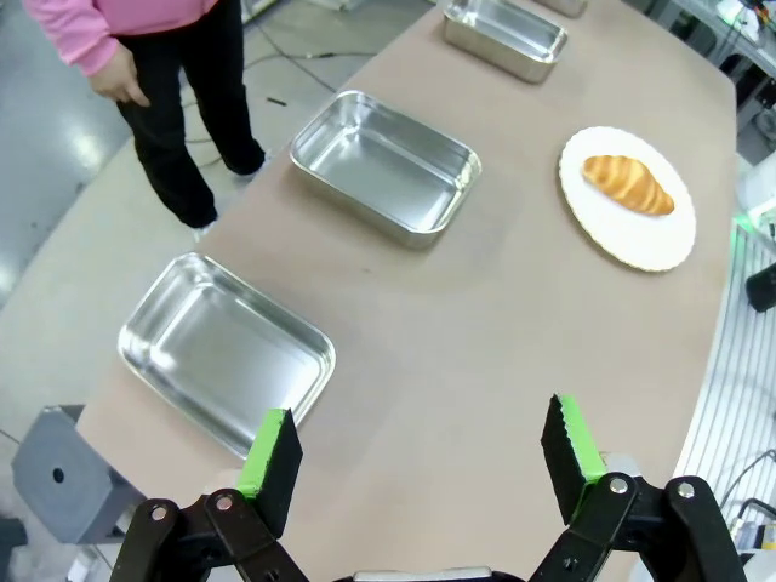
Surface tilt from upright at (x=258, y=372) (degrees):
89 degrees
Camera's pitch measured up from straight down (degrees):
21 degrees
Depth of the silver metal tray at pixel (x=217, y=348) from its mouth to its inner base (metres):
0.051 metres
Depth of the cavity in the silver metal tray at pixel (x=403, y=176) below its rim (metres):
0.050 metres
